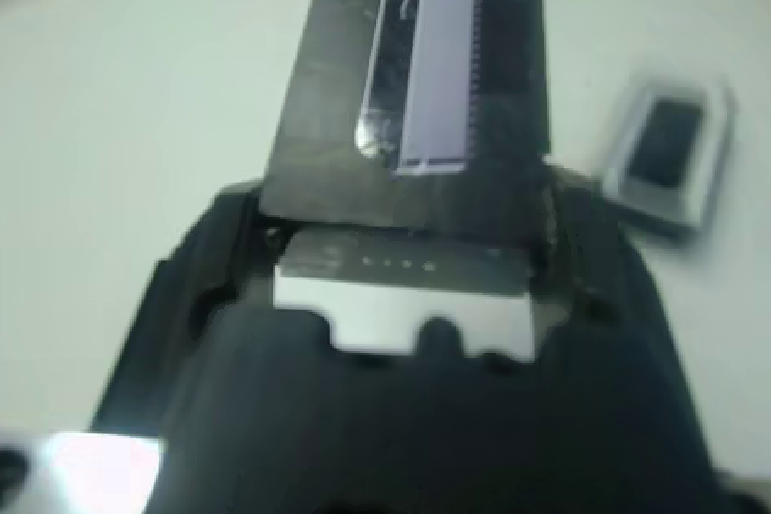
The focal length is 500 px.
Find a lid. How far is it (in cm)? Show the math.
Pixel: (417, 44)
Endpoints: (302, 40), (543, 70)
Apparent size = sqrt((543 - 302)**2 + (70 - 40)**2) = 243 px
Actual size ~ 5.2 cm
Distance = focal length * actual size / apparent size = 500 * 5.2 / 243 = 10.7 cm
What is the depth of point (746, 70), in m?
0.344
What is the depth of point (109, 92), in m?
0.411
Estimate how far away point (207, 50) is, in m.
0.449
